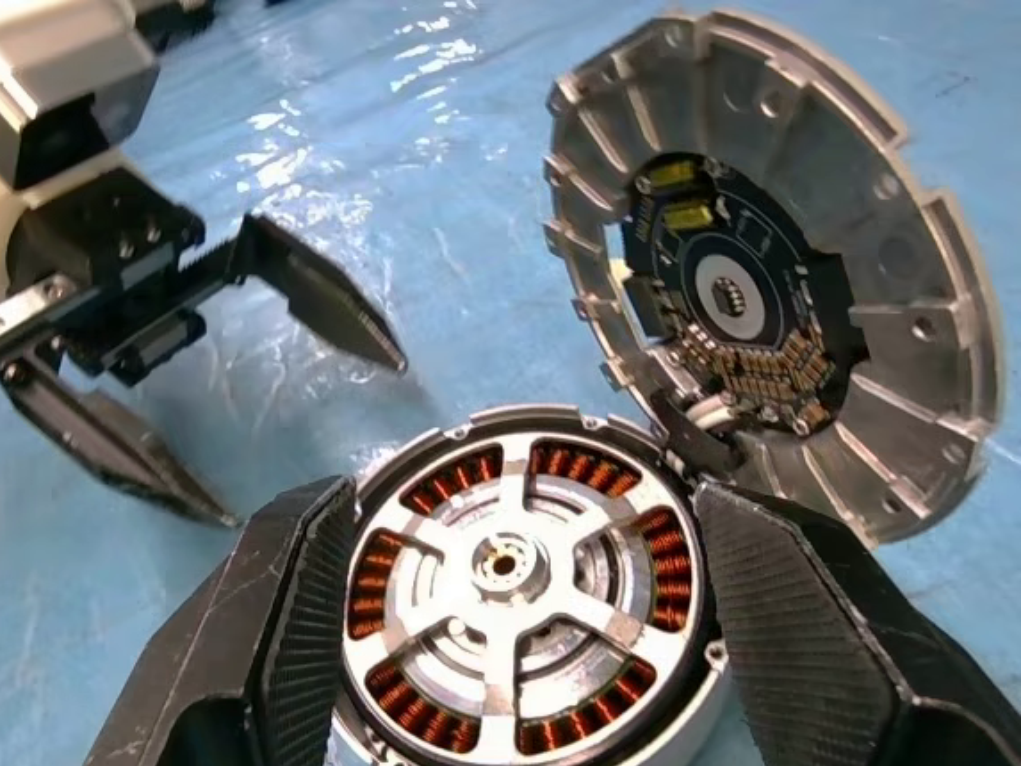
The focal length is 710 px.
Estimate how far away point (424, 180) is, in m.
0.34
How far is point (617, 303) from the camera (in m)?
0.14
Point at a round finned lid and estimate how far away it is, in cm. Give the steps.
Location: (790, 301)
Edge pixels: (622, 41), (931, 524)
Size in pixels = √((931 − 622)² + (524 − 41)²) = 573 px
True size ≈ 8.3 cm
Depth = focal length × true size ÷ size in pixels = 710 × 8.3 ÷ 573 = 10.3 cm
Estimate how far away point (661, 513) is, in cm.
14.7
